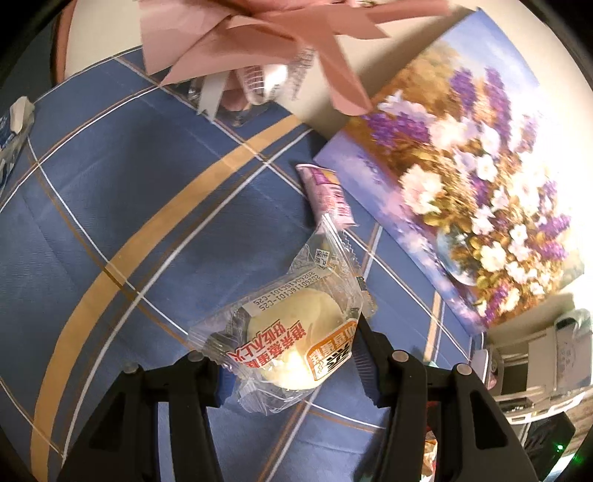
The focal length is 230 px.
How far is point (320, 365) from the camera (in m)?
0.090
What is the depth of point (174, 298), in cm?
18.5
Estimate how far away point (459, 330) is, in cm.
42.5
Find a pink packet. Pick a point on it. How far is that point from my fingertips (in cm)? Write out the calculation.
Where the fingertips would meet: at (295, 313), depth ≈ 13.1 cm
Pink packet: at (325, 193), depth ≈ 27.7 cm
Forward = object depth - fingertip depth = 27.7 - 13.1 = 14.6 cm
Right of the fingertips ≈ 3.8 cm
Down from the fingertips ≈ -11.1 cm
Total distance = sqrt(forward^2 + right^2 + down^2) = sqrt(14.6^2 + 3.8^2 + (-11.1)^2) = 18.7 cm
